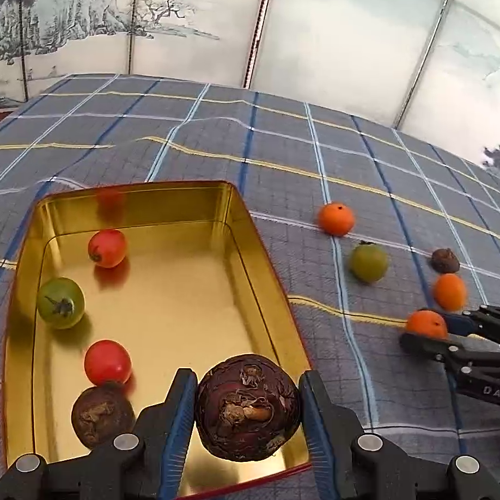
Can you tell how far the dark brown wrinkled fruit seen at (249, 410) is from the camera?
4.1 in.
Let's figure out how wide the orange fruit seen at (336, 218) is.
1.5 in.
